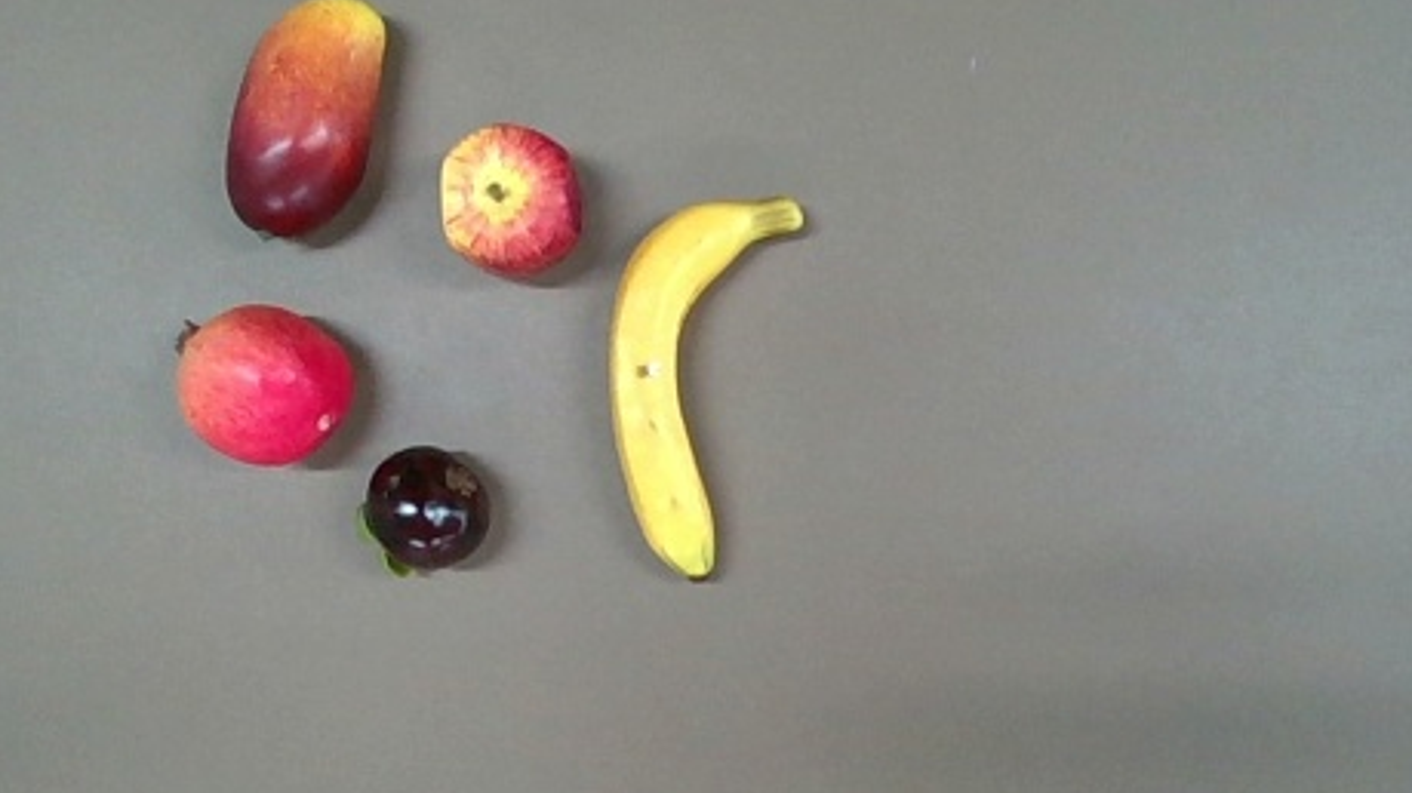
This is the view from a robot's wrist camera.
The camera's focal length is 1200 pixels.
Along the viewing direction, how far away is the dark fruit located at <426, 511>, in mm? ~570 millimetres
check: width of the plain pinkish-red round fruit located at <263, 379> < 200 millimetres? Yep
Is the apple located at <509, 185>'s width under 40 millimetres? Nope
